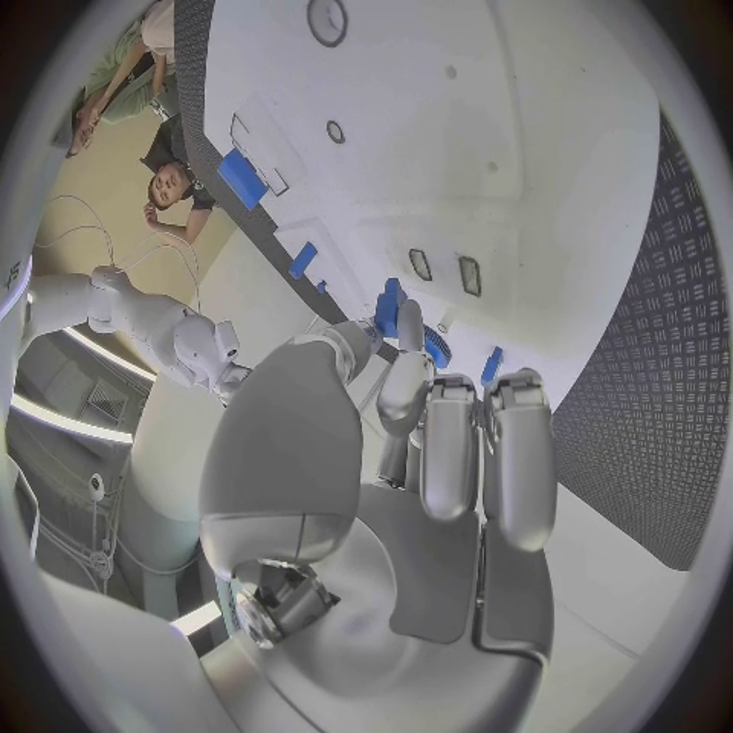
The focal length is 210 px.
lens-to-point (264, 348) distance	123.7cm.
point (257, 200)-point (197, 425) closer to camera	Point (257, 200).
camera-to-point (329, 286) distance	29.2cm.
